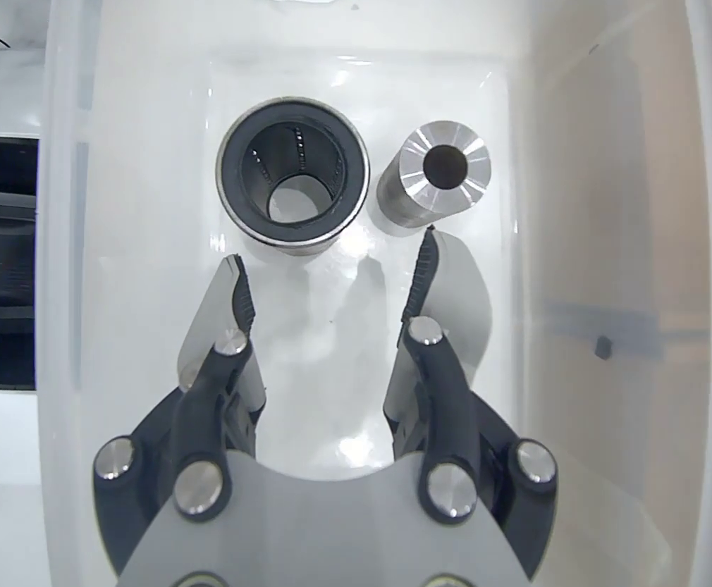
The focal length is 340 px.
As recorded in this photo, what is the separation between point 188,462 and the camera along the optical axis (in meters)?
0.063

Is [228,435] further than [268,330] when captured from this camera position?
No

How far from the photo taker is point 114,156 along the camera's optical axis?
10.3cm

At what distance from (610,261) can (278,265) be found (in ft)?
0.483

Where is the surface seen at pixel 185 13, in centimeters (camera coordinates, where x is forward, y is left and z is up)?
(13.1, 7.7, 12.5)

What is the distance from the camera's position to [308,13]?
0.454ft

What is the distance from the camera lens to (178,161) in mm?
156

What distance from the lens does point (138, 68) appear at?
0.110 metres

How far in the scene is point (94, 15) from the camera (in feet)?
0.266

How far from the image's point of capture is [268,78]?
0.541ft

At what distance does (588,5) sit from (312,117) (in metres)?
0.129

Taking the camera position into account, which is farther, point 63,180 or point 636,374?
point 636,374

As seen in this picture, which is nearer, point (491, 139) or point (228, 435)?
point (228, 435)

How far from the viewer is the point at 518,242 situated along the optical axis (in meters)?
0.183

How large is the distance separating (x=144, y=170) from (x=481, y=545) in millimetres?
154

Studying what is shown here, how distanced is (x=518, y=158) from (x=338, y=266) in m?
0.115

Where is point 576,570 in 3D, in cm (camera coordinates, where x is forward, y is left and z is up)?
(15.4, -9.7, -12.3)

